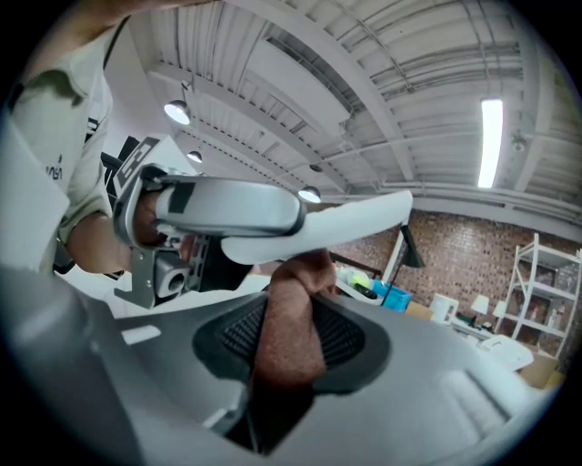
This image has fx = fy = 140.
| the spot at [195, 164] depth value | 4482 mm |
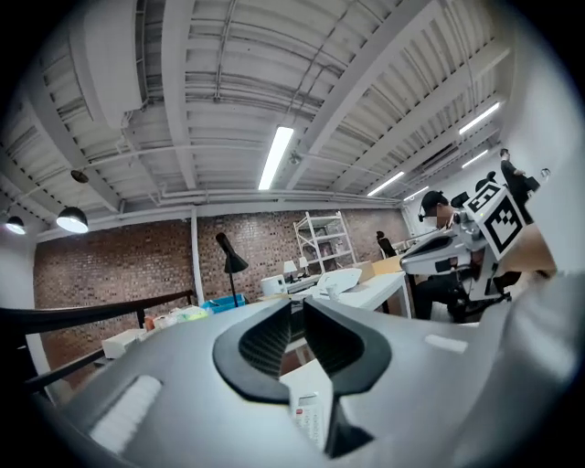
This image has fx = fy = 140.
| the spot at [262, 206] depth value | 3129 mm |
